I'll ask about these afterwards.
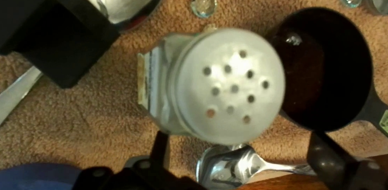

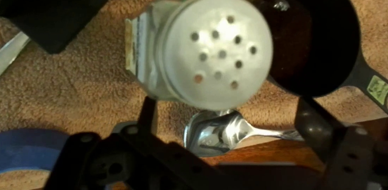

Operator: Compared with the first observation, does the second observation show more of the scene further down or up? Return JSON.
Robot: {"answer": "down"}
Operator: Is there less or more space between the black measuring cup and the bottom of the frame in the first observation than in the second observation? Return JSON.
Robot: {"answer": "less"}
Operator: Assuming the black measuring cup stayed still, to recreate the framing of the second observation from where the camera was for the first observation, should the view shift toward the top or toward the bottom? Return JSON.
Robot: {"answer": "toward the bottom"}
